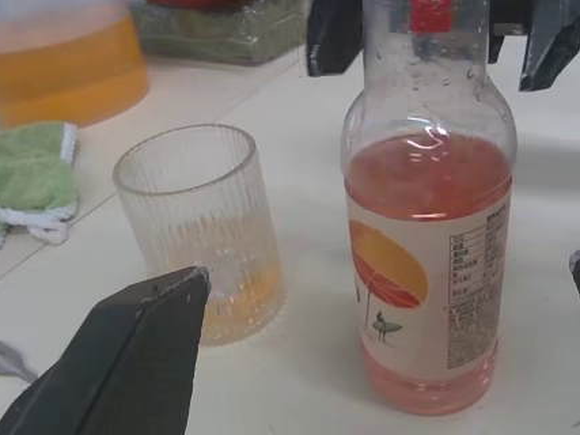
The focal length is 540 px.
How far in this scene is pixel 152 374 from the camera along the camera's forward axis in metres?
0.07

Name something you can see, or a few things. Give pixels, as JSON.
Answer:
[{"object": "glass", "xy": [200, 229]}]

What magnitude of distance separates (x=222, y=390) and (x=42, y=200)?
0.22 metres

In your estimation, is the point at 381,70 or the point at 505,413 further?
the point at 505,413

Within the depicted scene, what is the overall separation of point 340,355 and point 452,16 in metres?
0.17

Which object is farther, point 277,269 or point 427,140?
point 277,269

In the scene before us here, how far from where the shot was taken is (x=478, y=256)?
0.18 meters

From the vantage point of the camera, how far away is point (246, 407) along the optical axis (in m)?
0.25

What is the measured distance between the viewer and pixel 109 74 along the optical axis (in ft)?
1.75

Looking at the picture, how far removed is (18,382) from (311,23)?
0.751ft

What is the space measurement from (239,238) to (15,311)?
0.17 meters

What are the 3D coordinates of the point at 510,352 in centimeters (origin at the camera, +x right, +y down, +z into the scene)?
(10.5, 6.4, 24.5)

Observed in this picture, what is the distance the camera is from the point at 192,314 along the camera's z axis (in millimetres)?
91

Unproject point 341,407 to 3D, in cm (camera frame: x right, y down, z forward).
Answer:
(2.3, 8.5, 23.8)

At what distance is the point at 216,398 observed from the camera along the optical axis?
255 millimetres

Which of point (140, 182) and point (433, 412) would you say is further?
point (140, 182)

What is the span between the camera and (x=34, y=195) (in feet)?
1.31

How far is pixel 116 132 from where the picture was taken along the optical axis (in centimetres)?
52.3
